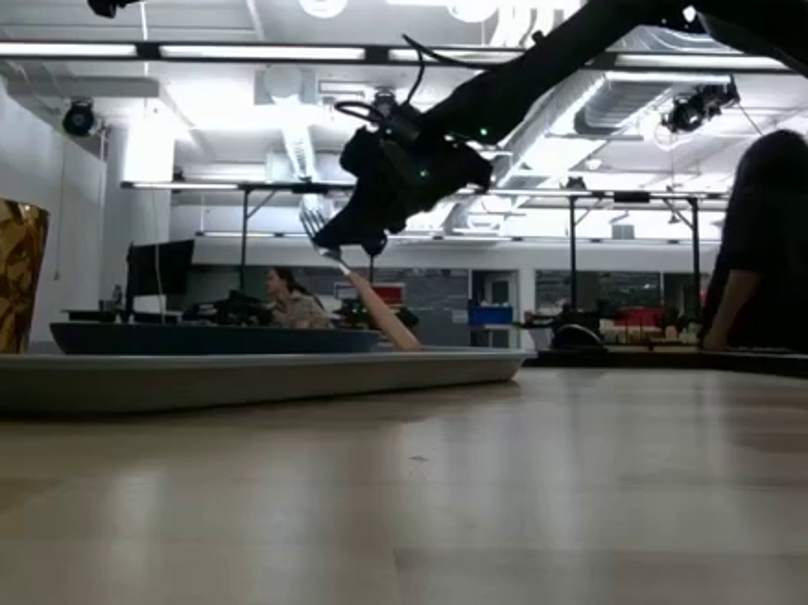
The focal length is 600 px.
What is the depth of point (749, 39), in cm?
50.2
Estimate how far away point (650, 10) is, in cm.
56.5
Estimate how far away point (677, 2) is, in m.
0.570
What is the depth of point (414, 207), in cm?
65.6
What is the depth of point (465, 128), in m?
0.649
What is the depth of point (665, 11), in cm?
57.3
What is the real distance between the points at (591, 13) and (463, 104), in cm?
14.4
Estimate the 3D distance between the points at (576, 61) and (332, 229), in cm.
30.0
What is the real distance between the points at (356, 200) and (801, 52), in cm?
39.3
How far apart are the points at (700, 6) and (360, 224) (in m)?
0.353
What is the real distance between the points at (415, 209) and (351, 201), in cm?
7.5
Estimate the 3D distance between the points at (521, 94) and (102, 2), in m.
0.408
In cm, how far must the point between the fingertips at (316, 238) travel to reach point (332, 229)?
2.0
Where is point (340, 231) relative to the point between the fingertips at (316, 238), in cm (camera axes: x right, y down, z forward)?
2.5, -0.7, -0.4
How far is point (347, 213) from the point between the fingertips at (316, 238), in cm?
4.3
